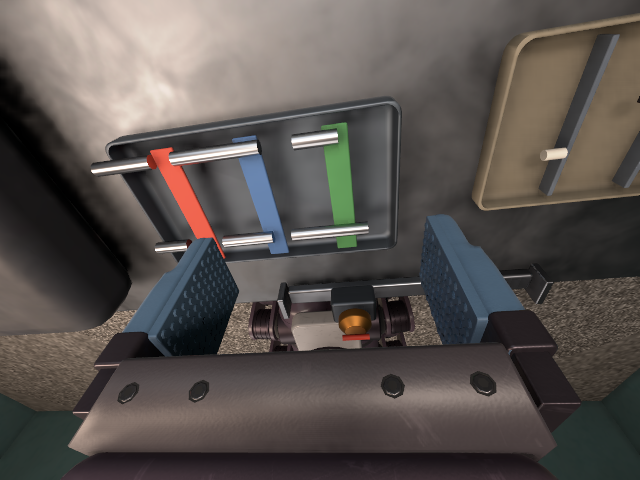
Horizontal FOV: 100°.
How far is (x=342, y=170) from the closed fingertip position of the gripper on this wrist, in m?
0.11

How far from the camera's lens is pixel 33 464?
8.155 feet

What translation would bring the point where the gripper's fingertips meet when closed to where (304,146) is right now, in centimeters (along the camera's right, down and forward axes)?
(-1.2, -7.9, 7.1)

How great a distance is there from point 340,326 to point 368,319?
0.03 meters

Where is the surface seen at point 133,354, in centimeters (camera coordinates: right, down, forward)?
(-5.5, 3.4, 7.9)

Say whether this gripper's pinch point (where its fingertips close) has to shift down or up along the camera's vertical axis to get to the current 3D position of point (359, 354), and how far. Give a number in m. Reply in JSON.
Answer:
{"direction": "down", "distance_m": 0.018}

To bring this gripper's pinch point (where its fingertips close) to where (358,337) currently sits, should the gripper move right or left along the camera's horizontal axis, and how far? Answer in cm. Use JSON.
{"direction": "right", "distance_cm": 3.9}

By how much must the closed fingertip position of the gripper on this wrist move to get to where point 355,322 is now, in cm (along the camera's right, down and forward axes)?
(3.7, 7.7, 15.0)

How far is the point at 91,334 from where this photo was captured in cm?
189.5

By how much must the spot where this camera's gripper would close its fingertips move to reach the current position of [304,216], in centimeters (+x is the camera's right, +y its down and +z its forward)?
(-1.6, -3.3, 14.7)

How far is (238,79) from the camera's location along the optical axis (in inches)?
8.12

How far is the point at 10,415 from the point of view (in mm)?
2667

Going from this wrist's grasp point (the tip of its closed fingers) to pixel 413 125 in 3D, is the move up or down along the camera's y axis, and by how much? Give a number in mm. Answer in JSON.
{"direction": "up", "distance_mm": 103}

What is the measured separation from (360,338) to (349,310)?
0.03 metres

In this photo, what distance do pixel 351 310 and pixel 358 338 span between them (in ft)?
0.09

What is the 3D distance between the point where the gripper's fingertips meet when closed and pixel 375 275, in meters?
0.21

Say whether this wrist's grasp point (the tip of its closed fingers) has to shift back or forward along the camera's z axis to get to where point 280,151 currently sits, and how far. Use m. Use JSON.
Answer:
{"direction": "forward", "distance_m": 0.105}

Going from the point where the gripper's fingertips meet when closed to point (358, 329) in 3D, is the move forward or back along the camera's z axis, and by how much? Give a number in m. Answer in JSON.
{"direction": "forward", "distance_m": 0.152}

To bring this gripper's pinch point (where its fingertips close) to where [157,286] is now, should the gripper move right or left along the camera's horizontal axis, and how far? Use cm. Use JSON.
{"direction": "left", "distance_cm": 6.2}

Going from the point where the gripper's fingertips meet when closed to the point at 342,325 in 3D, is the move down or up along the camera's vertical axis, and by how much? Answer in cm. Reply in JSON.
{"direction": "down", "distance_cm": 8.2}
